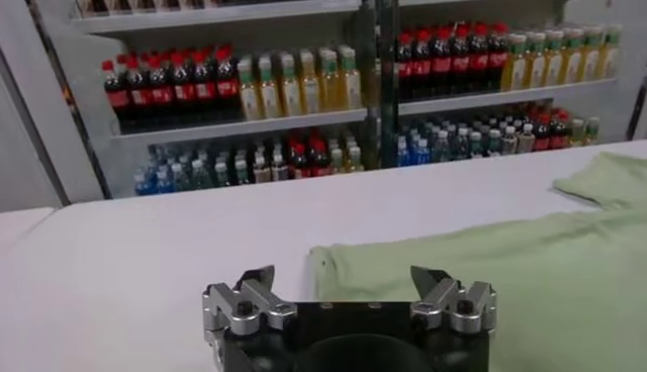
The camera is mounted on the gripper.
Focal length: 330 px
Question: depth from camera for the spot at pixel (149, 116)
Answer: 1.2 metres

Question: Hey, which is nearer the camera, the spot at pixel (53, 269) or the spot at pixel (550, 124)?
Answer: The spot at pixel (53, 269)

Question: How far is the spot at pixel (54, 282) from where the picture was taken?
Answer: 0.3 metres

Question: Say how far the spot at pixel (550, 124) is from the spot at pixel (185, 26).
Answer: 1.5 metres

